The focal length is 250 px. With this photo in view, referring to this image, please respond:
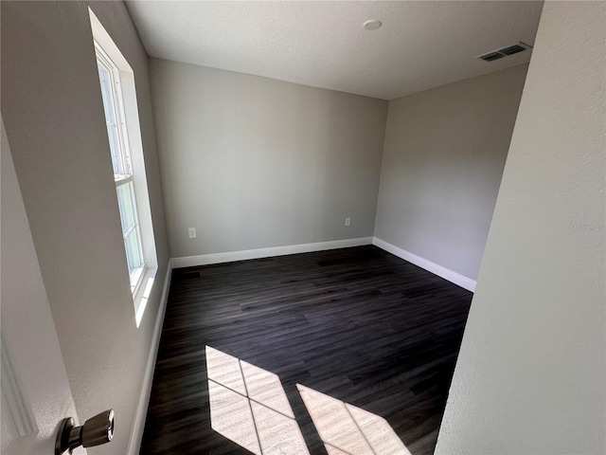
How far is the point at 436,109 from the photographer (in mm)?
3105

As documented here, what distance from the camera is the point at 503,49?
2047 mm

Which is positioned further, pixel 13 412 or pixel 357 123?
pixel 357 123

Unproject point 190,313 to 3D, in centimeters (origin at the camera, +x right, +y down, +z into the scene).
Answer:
(-101, 77, 229)

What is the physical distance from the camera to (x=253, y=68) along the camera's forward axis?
2.71 metres

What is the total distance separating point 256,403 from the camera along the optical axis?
147cm

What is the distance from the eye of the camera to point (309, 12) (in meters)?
1.66

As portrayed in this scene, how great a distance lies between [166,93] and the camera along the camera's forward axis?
2.62m

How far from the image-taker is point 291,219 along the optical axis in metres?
3.62

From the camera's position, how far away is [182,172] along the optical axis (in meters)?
2.88

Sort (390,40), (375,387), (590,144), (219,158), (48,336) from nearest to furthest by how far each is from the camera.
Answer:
1. (48,336)
2. (590,144)
3. (375,387)
4. (390,40)
5. (219,158)

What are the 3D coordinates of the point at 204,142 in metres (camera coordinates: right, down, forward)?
(-1.13, -0.97, 2.89)

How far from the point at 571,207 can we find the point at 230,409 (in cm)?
171

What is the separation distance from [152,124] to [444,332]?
332 centimetres

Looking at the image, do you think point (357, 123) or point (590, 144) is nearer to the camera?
point (590, 144)

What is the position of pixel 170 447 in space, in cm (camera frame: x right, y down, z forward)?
(-64, 107, 123)

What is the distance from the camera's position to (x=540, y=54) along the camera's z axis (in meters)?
0.67

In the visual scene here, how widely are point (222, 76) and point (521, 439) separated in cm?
343

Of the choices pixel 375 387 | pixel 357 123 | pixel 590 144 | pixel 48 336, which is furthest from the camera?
pixel 357 123

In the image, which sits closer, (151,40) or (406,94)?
(151,40)

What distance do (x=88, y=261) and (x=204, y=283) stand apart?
208cm

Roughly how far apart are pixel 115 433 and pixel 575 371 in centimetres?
148

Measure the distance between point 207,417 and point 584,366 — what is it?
1.58 metres
